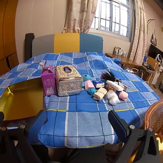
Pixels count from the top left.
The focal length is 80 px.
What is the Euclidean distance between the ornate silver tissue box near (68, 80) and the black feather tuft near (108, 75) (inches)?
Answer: approximately 10.4 in
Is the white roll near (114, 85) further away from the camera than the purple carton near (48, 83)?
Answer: yep
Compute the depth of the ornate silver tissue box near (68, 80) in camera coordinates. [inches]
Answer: approximately 13.0 in
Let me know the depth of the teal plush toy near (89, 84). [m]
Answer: approximately 0.430 m
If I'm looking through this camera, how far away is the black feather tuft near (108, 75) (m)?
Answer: approximately 0.462 m
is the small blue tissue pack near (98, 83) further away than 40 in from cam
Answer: nope
